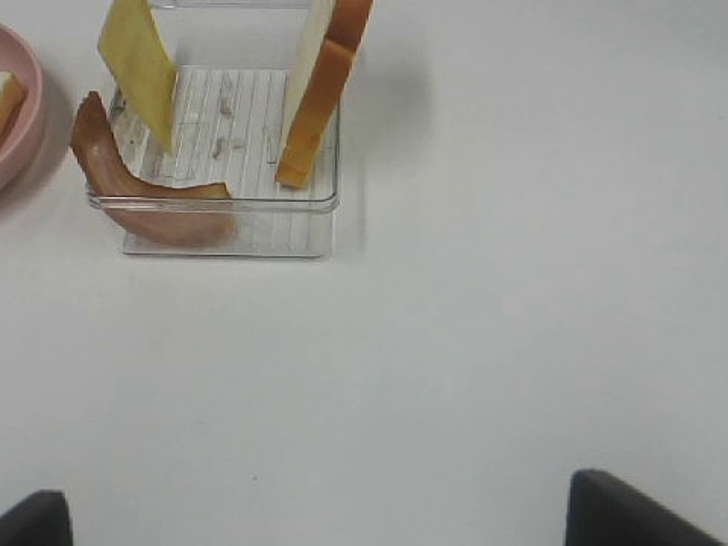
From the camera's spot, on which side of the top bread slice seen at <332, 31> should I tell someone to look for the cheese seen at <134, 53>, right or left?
Left.
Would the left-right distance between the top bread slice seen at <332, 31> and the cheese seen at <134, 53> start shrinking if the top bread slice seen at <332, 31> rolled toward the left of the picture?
Yes.
